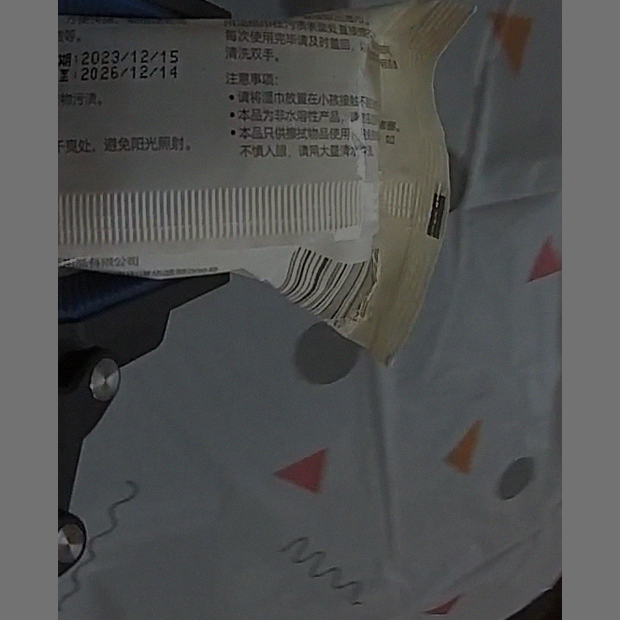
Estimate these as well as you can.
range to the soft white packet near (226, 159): 0.095 m
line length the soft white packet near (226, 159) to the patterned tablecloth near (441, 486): 0.270 m
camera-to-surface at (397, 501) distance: 0.303 m
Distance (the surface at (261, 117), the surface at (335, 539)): 0.253 m
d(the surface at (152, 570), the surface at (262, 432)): 0.092 m
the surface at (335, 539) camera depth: 0.292 m
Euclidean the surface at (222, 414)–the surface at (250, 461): 0.029 m
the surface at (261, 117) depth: 0.095 m
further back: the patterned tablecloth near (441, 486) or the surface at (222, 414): the patterned tablecloth near (441, 486)
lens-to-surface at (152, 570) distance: 0.252 m
